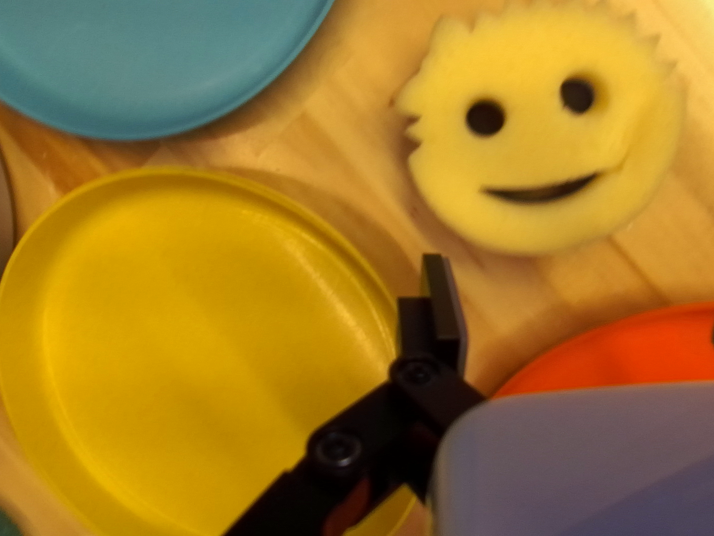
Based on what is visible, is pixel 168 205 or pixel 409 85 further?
pixel 168 205

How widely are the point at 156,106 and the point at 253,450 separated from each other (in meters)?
0.194

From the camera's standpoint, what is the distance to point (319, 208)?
26.7 centimetres

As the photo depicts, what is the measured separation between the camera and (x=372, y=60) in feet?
0.805

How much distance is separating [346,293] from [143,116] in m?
0.133

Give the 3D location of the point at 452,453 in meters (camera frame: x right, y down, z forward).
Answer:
(0.013, 0.026, 0.073)

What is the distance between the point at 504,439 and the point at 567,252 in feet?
0.618

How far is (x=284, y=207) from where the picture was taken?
264 millimetres

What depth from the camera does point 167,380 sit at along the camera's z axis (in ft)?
1.016

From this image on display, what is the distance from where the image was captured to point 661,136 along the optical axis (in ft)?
0.672

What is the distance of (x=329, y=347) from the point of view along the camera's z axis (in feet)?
0.918

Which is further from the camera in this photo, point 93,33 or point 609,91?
point 93,33

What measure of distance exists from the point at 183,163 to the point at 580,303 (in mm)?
210

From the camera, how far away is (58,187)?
30.2 cm

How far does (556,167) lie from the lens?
0.216 m

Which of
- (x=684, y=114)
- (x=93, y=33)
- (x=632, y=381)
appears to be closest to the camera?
(x=684, y=114)

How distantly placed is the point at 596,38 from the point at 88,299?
289mm

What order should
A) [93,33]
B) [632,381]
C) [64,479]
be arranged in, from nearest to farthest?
[632,381] → [93,33] → [64,479]

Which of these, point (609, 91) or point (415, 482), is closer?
point (415, 482)

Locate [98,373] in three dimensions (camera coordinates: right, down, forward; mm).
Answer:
(-155, 63, 320)

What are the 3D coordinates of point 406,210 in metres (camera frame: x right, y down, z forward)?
(0.024, -0.028, 0.256)

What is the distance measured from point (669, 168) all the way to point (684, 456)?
174mm

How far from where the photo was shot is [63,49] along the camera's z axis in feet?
0.908
